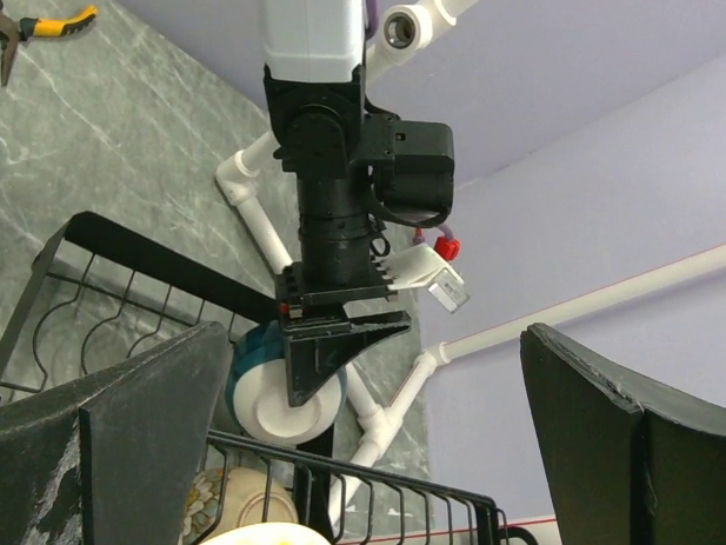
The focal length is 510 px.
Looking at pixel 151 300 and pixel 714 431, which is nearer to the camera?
pixel 714 431

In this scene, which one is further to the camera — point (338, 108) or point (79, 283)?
point (79, 283)

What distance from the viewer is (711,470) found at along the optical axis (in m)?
0.059

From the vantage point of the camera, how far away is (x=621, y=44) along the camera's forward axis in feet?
2.196

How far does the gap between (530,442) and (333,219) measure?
1.495 feet

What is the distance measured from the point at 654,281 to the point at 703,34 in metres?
0.352

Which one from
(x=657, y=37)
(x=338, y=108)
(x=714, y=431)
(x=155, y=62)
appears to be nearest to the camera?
(x=714, y=431)

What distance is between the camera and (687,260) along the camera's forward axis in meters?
0.593

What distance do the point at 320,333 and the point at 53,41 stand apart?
0.404 metres

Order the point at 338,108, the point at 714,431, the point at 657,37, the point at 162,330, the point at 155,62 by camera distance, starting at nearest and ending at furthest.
the point at 714,431, the point at 338,108, the point at 162,330, the point at 155,62, the point at 657,37

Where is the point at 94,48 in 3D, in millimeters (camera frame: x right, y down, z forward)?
(-280, -234, 547)

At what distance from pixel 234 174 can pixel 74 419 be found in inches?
21.06

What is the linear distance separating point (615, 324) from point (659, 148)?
0.264 m

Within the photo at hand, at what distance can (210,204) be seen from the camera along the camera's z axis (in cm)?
59.1

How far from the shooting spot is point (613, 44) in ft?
2.196

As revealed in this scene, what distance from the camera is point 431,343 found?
2.689 feet

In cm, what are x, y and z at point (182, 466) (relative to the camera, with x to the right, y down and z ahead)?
(-4.2, 4.6, 12.2)

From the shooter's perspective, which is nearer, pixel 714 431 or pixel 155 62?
pixel 714 431

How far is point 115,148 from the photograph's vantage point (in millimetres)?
524

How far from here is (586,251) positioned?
0.710m

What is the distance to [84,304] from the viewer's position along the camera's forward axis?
1.463 ft

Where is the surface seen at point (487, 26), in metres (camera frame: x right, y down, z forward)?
(0.160, -0.316, 0.644)

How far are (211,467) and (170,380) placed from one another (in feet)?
1.293
